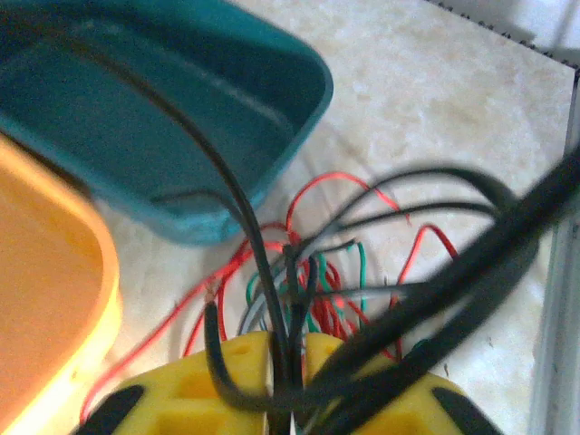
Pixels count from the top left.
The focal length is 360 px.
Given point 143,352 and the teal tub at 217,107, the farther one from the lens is the teal tub at 217,107.
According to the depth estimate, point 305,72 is 0.248 metres from the camera.
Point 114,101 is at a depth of 0.269 metres.
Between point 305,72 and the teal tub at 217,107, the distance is 0.077 metres.
